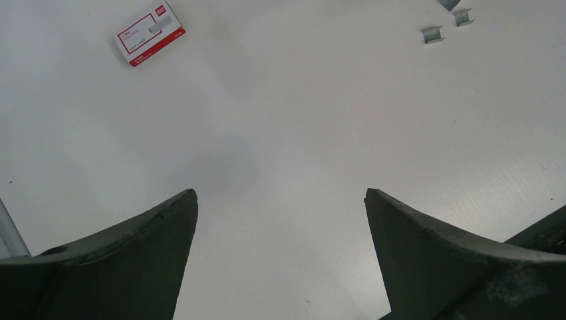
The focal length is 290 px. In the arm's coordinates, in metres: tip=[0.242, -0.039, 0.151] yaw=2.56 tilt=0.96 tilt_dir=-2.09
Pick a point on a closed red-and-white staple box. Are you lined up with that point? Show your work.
Closed red-and-white staple box: pixel (149, 34)
Where the gripper would land if lowered vertically: (296, 189)
Gap right in the image ~ -0.152 m
Gap up in the image ~ 0.162 m
Image right, in the arm's axes = (cos(yaw), sin(yaw)) = (cos(2.56), sin(2.56)) = (-0.836, 0.549)
Image up, in the arm's axes = (-sin(yaw), cos(yaw)) = (-0.549, -0.836)
Move = gap right * image right + gap up * image up = -0.152 * (-0.836, 0.549) + 0.162 * (-0.549, -0.836) = (0.038, -0.219) m
Goal = tip + move = (0.242, -0.039) + (0.038, -0.219) = (0.280, -0.258) m
Distance to move = sqrt(0.038**2 + (-0.219)**2) = 0.222 m
Lined up (within 0.02 m)? 0.222 >= 0.02, so no
